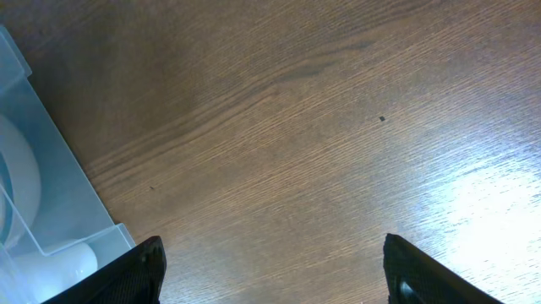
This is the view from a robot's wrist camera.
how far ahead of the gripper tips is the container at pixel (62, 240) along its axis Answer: About 19.1 cm
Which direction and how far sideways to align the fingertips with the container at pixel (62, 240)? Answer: Left 26.0 cm
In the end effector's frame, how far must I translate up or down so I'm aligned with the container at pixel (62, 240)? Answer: Down 17.4 cm
